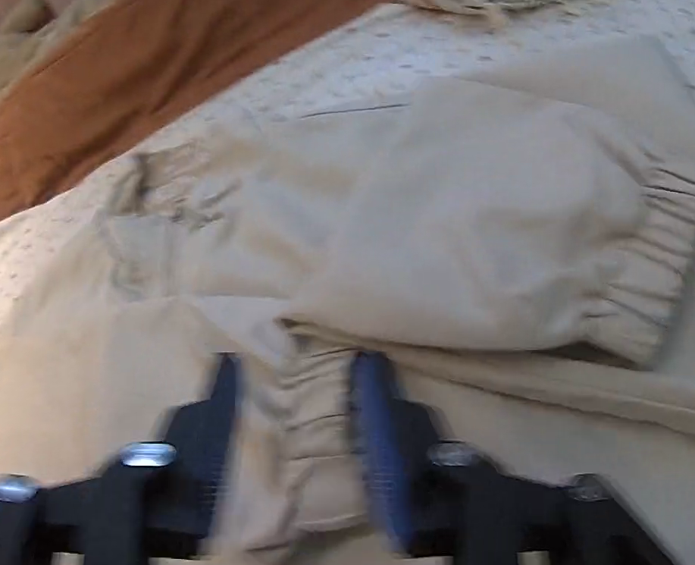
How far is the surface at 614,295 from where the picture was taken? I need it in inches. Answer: 7.2 in
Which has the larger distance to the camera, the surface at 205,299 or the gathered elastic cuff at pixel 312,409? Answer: the surface at 205,299
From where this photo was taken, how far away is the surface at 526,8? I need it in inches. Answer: 13.4 in
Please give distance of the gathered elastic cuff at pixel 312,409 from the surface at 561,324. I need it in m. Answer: 0.119 m
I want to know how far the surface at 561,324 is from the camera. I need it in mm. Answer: 187 mm
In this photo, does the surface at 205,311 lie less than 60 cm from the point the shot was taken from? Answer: yes
